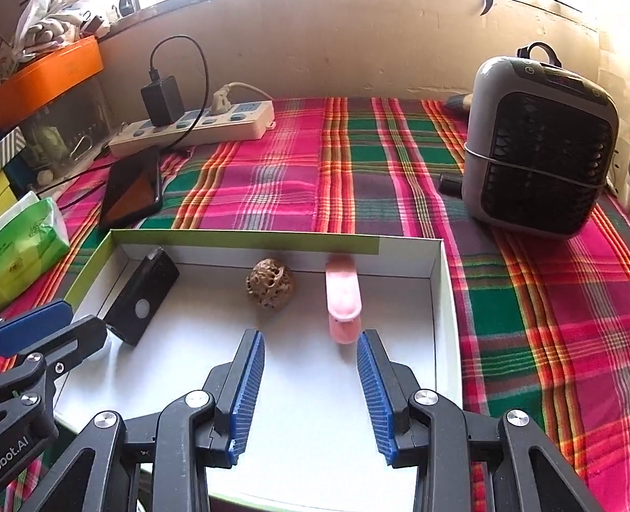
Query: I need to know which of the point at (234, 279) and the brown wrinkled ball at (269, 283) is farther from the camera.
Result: point at (234, 279)
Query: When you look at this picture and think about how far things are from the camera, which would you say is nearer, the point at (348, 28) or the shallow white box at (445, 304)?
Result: shallow white box at (445, 304)
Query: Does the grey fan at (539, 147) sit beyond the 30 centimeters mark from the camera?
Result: No
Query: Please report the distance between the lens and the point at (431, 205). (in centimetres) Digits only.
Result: 24.4
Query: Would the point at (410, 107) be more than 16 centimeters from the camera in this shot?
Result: Yes
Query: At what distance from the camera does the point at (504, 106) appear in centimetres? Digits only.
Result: 15.5
